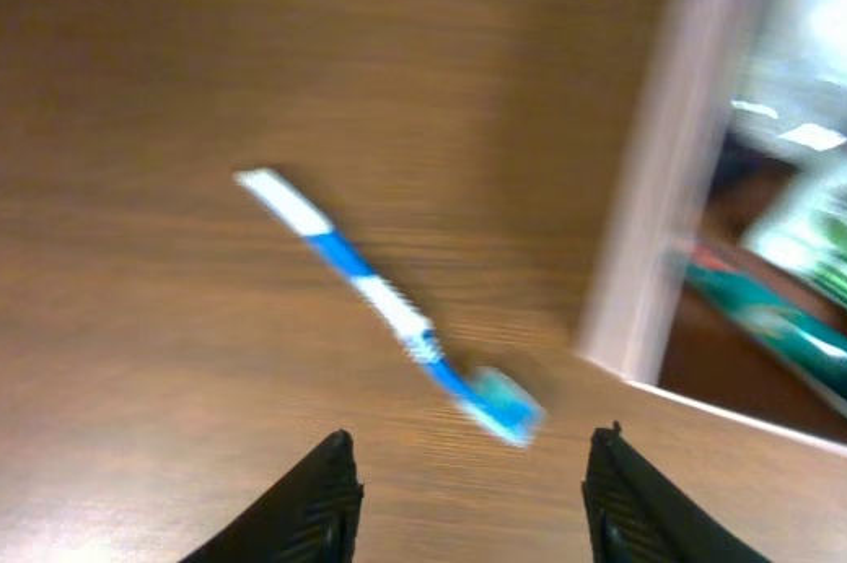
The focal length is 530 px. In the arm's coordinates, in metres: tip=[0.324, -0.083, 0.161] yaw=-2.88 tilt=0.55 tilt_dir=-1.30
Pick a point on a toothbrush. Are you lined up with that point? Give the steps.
Toothbrush: pixel (492, 397)
Where the gripper would land: (475, 370)
Offset right in the picture: about 0.008 m
Offset up in the picture: about -0.012 m
Picture right, in the arm's axes = (cos(yaw), sin(yaw)) = (cos(-2.88), sin(-2.88)) = (-0.966, -0.259)
Picture up, in the arm's axes = (-sin(yaw), cos(yaw)) = (0.259, -0.966)
Move = offset right * picture right + offset up * picture up = 0.008 * (-0.966, -0.259) + (-0.012) * (0.259, -0.966) = (-0.011, 0.010) m
New position = tip + move = (0.324, -0.083) + (-0.011, 0.010) = (0.313, -0.073) m
Length of the move = sqrt((-0.011)^2 + 0.010^2) = 0.015 m
Lined up (within 0.02 m)? 0.015 < 0.02, so yes
